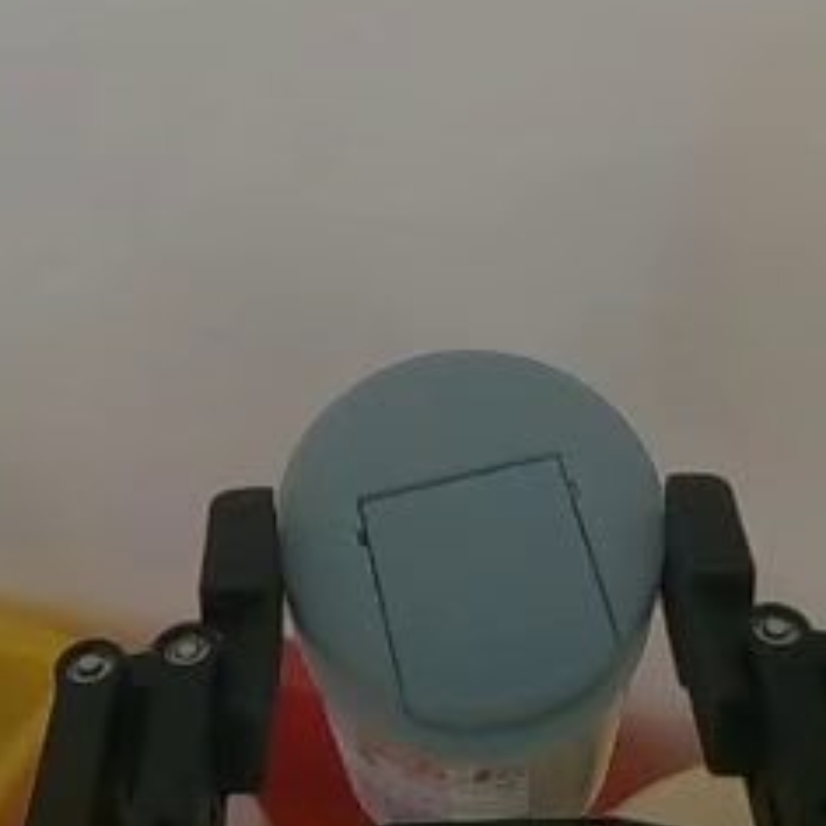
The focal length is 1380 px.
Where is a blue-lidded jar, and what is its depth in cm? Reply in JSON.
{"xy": [470, 502], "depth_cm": 16.6}
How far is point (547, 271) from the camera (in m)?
0.314
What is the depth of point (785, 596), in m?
0.344
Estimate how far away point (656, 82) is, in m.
0.272
